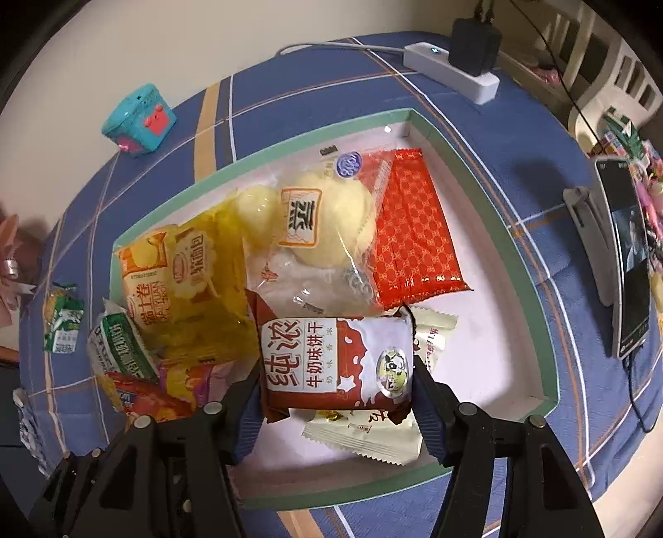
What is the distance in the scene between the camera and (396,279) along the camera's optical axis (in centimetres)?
14.0

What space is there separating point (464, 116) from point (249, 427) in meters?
0.293

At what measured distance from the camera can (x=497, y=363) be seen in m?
0.132

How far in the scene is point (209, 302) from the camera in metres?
0.119

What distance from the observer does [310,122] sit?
19.9cm

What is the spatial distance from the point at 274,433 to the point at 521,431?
0.140 meters

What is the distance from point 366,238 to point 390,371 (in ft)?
0.215

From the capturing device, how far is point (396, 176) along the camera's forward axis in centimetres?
15.9

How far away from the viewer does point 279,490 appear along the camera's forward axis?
0.420 ft

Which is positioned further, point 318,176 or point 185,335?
point 185,335

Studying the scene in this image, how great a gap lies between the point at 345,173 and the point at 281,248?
5.0 centimetres

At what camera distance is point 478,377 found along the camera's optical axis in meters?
0.133

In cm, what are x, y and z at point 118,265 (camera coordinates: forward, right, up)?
(17.0, -19.7, 2.3)

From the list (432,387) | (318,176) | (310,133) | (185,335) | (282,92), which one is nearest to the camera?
(432,387)

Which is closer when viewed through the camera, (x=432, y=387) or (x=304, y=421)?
(x=432, y=387)

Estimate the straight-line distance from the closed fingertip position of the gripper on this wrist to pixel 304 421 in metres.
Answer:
0.051

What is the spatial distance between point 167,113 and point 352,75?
0.829ft

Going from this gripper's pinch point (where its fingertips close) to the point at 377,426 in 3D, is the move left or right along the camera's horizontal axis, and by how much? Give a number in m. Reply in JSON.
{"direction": "right", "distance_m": 0.022}

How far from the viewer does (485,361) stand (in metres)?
0.134

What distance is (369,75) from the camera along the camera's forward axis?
0.214m

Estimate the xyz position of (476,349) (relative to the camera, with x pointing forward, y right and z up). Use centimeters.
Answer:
(13.7, 8.7, -3.6)

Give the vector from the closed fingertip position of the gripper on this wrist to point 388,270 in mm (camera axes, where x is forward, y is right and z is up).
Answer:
(12, 29, 48)

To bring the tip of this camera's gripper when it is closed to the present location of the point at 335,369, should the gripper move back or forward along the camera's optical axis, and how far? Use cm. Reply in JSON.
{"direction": "back", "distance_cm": 3.3}

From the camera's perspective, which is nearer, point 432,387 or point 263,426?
point 432,387

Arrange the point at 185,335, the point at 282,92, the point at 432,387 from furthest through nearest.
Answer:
the point at 282,92
the point at 185,335
the point at 432,387

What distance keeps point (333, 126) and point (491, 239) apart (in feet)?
0.449

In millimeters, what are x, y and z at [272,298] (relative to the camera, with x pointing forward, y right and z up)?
(127, -32, -4)
